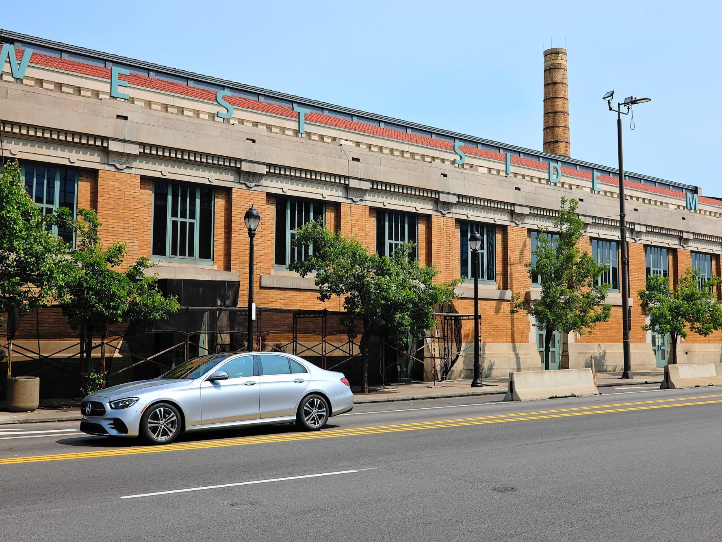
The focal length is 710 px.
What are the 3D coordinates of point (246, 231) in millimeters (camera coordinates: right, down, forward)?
(-3926, -1355, 24294)

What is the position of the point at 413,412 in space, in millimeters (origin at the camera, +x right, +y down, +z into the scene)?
(1249, 3407, 16945)

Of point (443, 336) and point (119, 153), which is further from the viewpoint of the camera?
point (443, 336)

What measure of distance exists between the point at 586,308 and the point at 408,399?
10697mm

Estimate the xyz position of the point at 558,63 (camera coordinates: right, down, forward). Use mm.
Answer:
(15661, -16435, 55858)

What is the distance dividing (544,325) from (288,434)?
20.6m

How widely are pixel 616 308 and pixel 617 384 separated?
368 inches

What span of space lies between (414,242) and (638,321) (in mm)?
15437

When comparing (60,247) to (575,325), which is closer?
(60,247)

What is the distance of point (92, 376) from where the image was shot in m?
17.8

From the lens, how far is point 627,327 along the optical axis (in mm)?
29078

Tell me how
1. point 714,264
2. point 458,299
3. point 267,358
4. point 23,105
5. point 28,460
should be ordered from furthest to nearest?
1. point 714,264
2. point 458,299
3. point 23,105
4. point 267,358
5. point 28,460

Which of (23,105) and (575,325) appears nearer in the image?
(23,105)

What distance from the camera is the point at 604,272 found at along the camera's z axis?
114ft

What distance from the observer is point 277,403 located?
12.3 m

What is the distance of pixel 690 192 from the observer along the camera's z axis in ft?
160

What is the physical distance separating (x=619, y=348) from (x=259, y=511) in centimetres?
3174

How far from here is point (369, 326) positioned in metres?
22.5

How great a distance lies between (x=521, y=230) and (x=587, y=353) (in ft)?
22.9

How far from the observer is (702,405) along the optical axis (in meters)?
17.6

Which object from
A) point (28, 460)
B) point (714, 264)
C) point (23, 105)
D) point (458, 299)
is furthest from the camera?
point (714, 264)

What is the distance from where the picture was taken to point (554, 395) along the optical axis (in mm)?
21255

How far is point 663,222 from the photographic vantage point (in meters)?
38.3
